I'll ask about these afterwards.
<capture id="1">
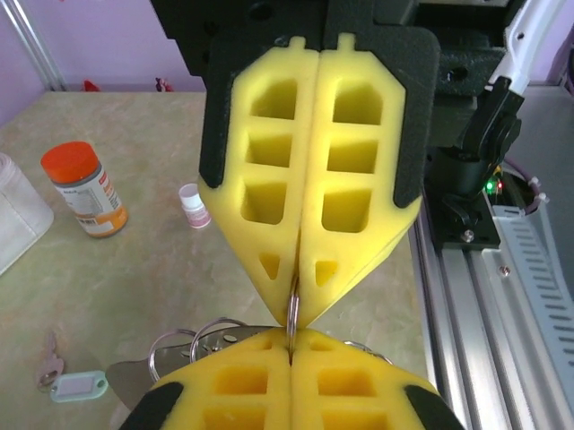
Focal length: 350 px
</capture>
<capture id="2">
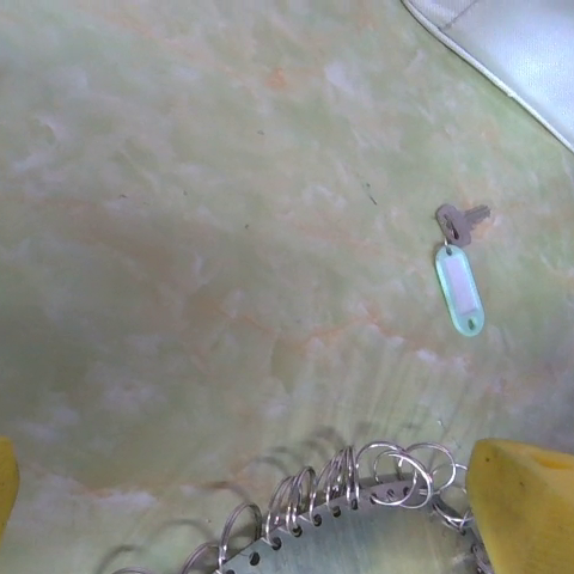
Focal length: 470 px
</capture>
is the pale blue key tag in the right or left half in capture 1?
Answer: left
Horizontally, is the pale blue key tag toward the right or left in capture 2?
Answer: right
